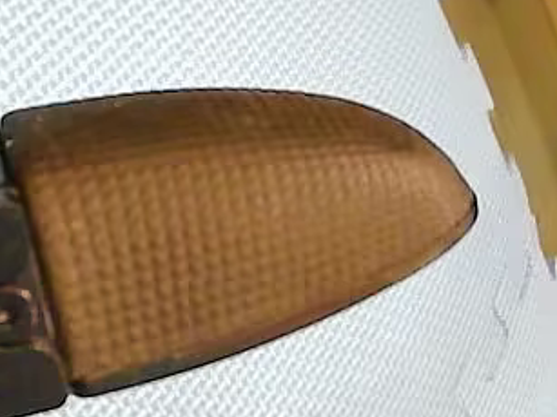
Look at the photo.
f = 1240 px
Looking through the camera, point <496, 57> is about 256.6 cm away.
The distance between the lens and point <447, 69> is 56.2 cm.
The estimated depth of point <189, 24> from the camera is 38.4 cm.
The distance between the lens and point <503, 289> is 56.3 cm.
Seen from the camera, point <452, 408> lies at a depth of 49.0 cm.
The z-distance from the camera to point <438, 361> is 48.6 cm.
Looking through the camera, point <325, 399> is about 40.7 cm away.
